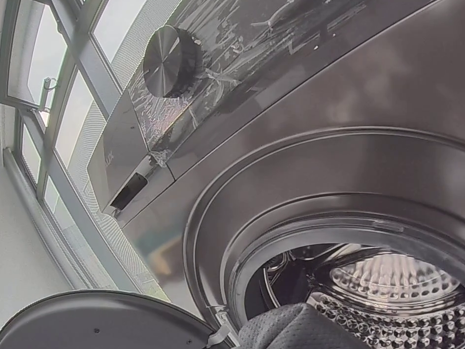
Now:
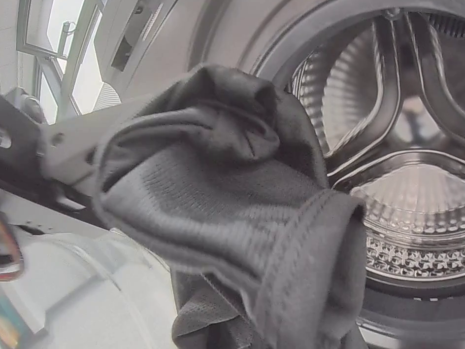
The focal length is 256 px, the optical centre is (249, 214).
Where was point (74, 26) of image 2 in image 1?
[54, 83]
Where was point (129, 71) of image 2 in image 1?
[129, 213]
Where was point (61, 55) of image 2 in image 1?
[43, 108]
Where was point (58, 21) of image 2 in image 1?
[38, 75]
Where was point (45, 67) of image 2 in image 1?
[27, 119]
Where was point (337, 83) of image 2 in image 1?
hidden
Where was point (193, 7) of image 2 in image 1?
[188, 194]
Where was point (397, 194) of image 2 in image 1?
[371, 275]
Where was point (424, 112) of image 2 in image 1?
hidden
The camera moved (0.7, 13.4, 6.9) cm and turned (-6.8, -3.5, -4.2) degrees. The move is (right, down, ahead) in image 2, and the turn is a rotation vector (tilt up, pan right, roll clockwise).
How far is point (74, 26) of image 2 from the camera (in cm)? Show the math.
In image 1: (54, 83)
Lens distortion: too large to triangulate
Depth by eye ≈ 150.7 cm
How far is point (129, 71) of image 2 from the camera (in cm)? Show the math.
In image 1: (129, 213)
Lens distortion: too large to triangulate
Depth by eye ≈ 29.3 cm
